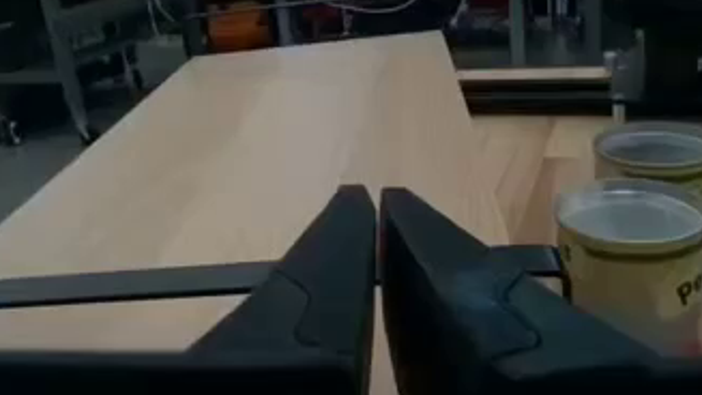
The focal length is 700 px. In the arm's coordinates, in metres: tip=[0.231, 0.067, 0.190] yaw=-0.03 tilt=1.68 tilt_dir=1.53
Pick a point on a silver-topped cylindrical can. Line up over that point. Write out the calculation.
Silver-topped cylindrical can: pixel (670, 153)
Going straight down, the gripper lands: below the picture
Offset right in the picture ≈ 0.171 m
Offset up in the picture ≈ 0.262 m
Picture right, in the arm's axes = (cos(yaw), sin(yaw)) = (cos(-0.03), sin(-0.03)) = (1.000, -0.030)
Picture up, in the arm's axes = (-sin(yaw), cos(yaw)) = (0.030, 1.000)
Move = offset right × picture right + offset up × picture up = 0.171 × (1.000, -0.030) + 0.262 × (0.030, 1.000) = (0.179, 0.257) m
Target = tip + move = (0.231, 0.067) + (0.179, 0.257) = (0.410, 0.324) m
Distance to move = √(0.179² + 0.257²) = 0.313 m
Lined up before moving (within 0.02 m)? 0.313 ≥ 0.02, so no
